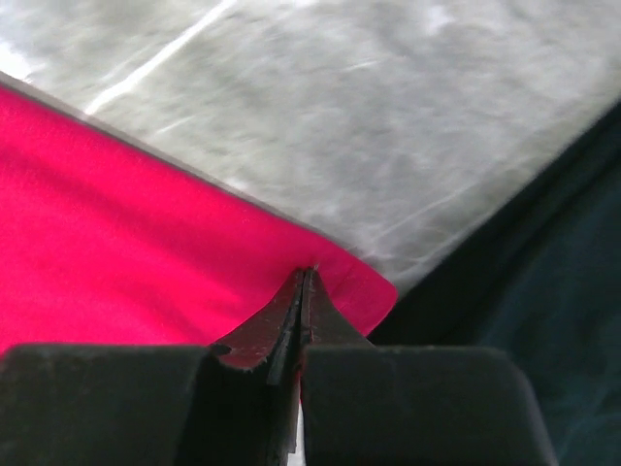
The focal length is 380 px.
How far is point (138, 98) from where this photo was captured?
0.342 ft

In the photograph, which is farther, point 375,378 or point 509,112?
point 509,112

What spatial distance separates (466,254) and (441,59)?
7.6cm

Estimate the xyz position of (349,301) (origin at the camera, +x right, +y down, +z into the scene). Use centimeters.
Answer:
(1.3, 2.9, 15.9)

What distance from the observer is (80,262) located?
126mm

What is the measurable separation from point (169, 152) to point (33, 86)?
3.6 cm

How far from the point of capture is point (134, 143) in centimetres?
11.0

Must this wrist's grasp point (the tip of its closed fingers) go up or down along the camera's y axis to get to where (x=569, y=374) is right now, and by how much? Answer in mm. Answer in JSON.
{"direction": "down", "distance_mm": 54}

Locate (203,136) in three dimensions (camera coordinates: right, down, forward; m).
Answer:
(-0.034, -0.028, 0.114)

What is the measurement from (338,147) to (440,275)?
0.073 metres

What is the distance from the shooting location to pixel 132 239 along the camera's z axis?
125 millimetres

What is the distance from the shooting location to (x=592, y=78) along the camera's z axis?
132 millimetres

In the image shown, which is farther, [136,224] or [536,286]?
[536,286]

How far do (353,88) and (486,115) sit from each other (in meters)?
0.050

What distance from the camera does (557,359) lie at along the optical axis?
0.186 m

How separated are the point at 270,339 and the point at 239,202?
58mm

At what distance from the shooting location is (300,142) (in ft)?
0.398

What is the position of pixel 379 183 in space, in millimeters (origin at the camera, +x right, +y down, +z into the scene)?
(22, -17, 136)

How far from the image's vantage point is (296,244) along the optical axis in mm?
139

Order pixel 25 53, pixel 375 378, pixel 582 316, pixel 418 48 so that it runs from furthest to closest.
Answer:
pixel 582 316 > pixel 418 48 > pixel 25 53 > pixel 375 378

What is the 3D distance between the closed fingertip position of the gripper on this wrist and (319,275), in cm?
0.6

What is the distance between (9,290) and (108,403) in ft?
0.423

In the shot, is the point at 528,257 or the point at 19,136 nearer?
the point at 19,136

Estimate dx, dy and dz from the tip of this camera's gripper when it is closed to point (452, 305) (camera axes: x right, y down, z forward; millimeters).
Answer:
(59, 11, 3)

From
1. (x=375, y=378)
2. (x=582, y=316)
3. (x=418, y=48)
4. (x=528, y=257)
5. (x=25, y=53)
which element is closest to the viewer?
(x=375, y=378)

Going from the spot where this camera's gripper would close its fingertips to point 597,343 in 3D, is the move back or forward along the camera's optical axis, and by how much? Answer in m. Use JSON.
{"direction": "forward", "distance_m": 0.034}

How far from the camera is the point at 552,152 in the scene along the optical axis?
145mm
